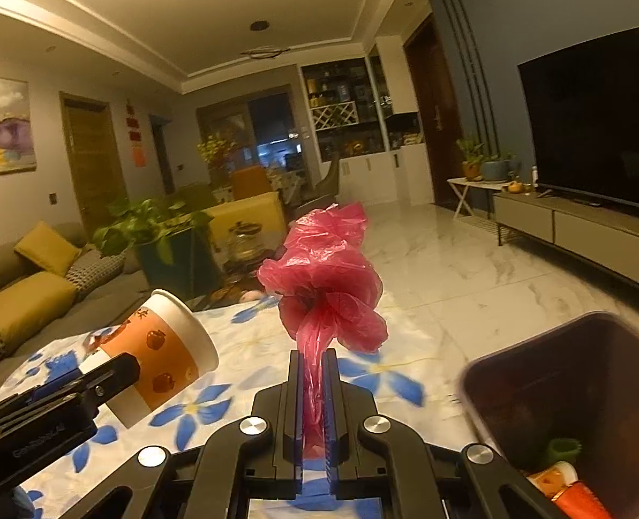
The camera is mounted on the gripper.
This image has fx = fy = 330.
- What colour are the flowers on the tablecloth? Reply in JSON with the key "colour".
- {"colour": "blue"}
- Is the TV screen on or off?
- The TV screen is off.
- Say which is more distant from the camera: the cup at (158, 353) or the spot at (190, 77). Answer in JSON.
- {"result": "spot at (190, 77)"}
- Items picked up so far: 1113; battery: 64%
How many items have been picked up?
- 1113 items
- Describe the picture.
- Black grippers hold a pink plastic bag and a tilted paper cup over a floral-covered table in a living room, with a dark bin to the right.
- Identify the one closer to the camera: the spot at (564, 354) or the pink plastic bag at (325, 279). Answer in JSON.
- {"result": "pink plastic bag at (325, 279)"}
